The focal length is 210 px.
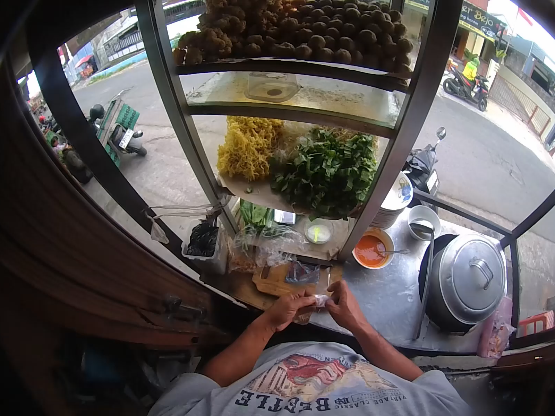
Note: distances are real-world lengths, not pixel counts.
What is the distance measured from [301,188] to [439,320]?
0.648 m

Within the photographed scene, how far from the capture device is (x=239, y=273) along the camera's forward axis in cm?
67.9

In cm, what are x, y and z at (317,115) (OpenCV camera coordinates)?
(5.7, -13.7, 29.0)

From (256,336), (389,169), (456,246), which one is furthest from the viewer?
(456,246)

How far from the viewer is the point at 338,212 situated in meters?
0.443

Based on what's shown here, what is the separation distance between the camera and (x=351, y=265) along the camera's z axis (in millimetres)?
682

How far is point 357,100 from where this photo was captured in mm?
298

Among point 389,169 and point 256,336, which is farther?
point 256,336

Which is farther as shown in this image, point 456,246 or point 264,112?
point 456,246

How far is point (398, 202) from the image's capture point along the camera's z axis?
60.4 centimetres

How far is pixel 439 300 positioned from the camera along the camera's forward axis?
501 millimetres

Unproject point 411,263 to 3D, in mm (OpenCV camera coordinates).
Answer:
(488, 208, 656)

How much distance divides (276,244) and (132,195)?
1.450 ft

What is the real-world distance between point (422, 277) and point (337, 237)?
0.343 metres

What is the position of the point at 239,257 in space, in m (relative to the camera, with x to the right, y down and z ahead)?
(-0.127, 0.166, 0.699)

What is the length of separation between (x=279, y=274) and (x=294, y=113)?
1.666ft

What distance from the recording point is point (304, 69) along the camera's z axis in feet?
0.705

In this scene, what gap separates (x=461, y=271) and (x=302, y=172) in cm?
62.7

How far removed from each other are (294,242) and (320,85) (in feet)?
1.614

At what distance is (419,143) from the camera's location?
3.344 metres

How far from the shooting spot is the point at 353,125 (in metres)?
0.279

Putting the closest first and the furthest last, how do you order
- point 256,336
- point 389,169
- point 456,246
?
point 389,169 → point 256,336 → point 456,246
